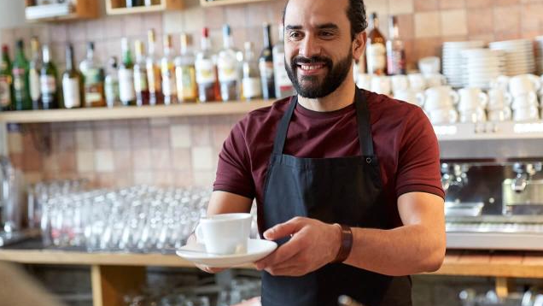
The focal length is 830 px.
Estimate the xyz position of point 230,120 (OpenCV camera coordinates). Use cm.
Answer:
(-20, -16, 408)

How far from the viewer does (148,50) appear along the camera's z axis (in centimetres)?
421

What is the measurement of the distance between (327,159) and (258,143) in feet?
0.68

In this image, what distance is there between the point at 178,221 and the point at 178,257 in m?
0.23

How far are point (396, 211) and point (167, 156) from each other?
7.39ft

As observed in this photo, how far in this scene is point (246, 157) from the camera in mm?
2298

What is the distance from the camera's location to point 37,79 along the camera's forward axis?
14.1 ft

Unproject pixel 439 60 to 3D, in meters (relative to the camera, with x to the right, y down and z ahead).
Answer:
(0.72, -0.40, 3.56)

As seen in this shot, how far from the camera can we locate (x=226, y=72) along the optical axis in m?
3.82

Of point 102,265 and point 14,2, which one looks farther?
point 14,2

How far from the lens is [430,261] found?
1.98 metres

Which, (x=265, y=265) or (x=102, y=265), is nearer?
(x=265, y=265)

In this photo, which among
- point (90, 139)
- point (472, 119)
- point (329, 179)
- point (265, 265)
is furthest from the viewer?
point (90, 139)

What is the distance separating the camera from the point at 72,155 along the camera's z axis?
4.45 meters

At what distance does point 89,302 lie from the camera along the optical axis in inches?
162

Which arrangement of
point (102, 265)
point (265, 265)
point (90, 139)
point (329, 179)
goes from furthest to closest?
point (90, 139) > point (102, 265) > point (329, 179) > point (265, 265)

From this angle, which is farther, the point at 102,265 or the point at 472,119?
the point at 102,265

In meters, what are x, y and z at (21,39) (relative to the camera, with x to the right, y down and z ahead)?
(-1.31, -0.59, 4.41)

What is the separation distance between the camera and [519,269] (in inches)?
118

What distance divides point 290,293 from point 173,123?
218 centimetres

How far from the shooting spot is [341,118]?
2.24 m

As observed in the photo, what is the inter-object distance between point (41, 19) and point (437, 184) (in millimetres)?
2757

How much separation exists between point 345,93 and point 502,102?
1101 mm
